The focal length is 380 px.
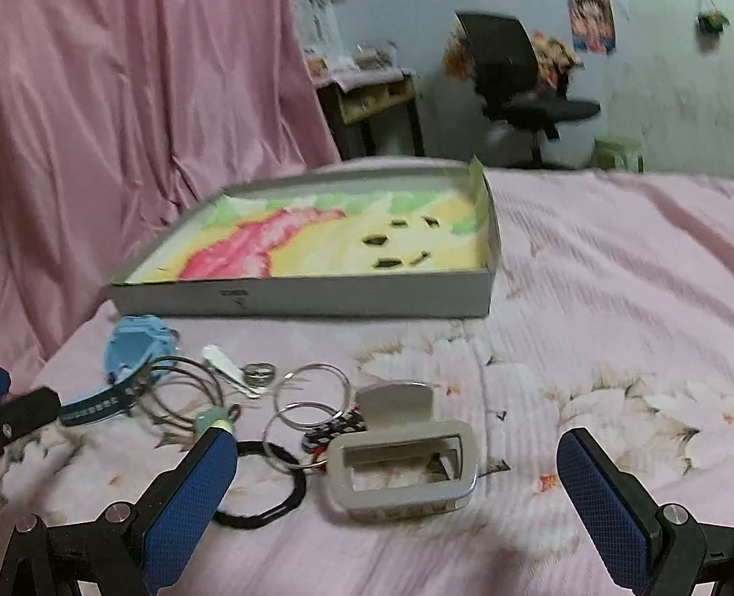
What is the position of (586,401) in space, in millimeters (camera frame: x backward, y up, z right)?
(-177, -56, 120)

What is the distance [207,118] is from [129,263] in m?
0.777

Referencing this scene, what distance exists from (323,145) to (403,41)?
1522 mm

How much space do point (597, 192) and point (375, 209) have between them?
30.6 centimetres

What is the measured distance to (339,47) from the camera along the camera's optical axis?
202.0 cm

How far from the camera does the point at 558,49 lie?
168.3 cm

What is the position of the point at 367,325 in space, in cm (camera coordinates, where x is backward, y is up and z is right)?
(-27.0, -2.0, 0.0)

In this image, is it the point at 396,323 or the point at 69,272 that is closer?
the point at 396,323

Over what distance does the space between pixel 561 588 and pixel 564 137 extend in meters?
2.379

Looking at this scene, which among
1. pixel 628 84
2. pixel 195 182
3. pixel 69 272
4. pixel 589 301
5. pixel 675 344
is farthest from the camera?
pixel 628 84

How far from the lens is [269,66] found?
0.991m

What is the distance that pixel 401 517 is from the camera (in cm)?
14.6

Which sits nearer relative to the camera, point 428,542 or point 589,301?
point 428,542

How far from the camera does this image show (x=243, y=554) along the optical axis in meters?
0.138

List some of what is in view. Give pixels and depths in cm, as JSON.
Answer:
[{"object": "bed", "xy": [669, 308], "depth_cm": 22.3}]

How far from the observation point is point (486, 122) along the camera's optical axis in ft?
6.928

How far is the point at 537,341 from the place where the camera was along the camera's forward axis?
22.6cm

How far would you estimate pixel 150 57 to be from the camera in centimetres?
74.6
